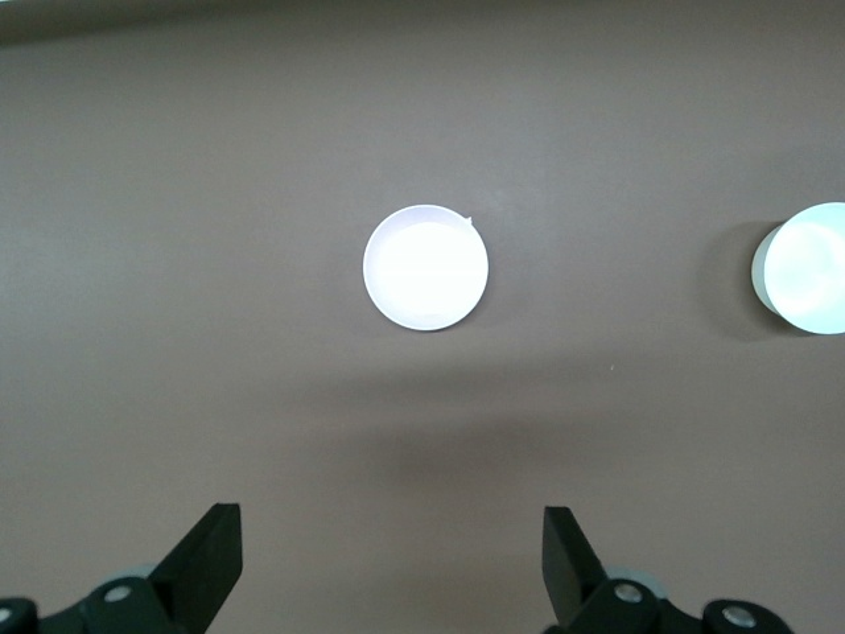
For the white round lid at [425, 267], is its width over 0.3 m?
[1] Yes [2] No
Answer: 2
